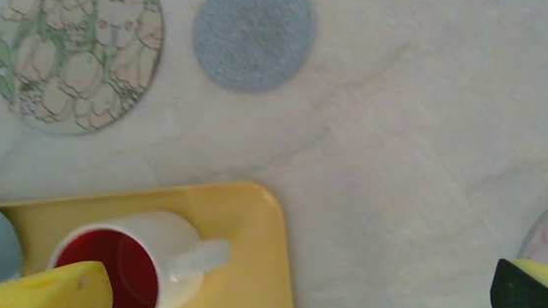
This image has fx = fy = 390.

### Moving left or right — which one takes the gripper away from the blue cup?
right

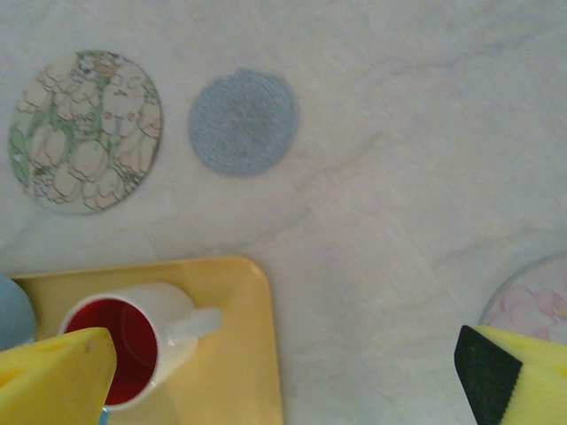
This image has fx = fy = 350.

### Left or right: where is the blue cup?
left

